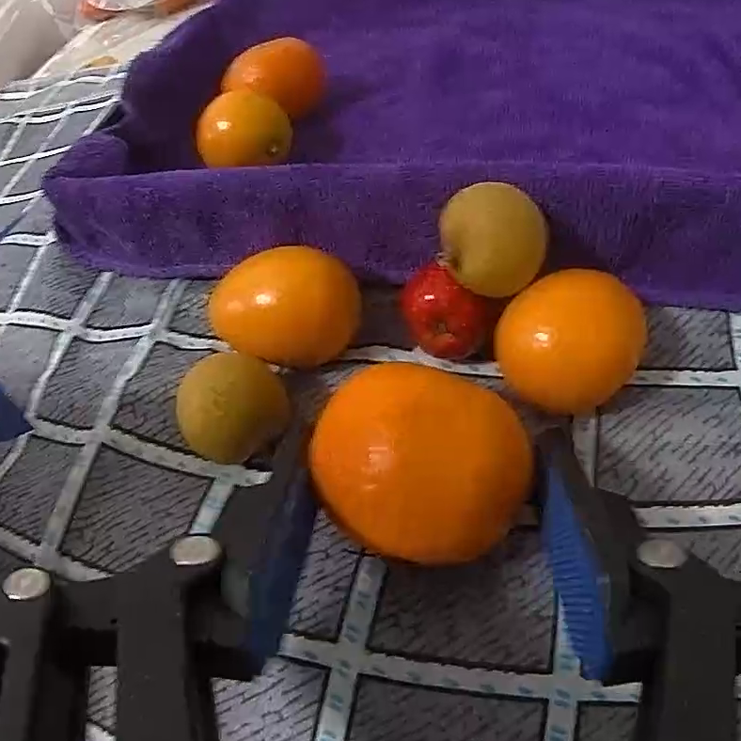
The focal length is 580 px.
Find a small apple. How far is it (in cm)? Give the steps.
Location: (447, 310)
Opposite edges: (405, 285), (483, 346)
Apparent size = sqrt((483 - 405)^2 + (346 - 285)^2) = 99 px
Physical size: about 2.4 cm
Distance from the camera = focal length * physical size / apparent size = 580 * 2.4 / 99 = 14.1 cm
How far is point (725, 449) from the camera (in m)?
0.117
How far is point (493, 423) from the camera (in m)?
0.101
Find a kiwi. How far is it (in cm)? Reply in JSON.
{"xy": [230, 406], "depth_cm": 12.6}
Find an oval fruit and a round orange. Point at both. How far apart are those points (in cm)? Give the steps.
Oval fruit: pixel (287, 306), depth: about 13.6 cm
Round orange: pixel (571, 340), depth: about 11.7 cm
Gap in the image plane: about 6.4 cm
Depth gap = 13.6 - 11.7 = 1.9 cm
Straight-line distance = sqrt(gap in the image plane^2 + depth gap^2) = sqrt(6.4^2 + 1.9^2) = 6.7 cm
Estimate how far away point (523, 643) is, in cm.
9.8
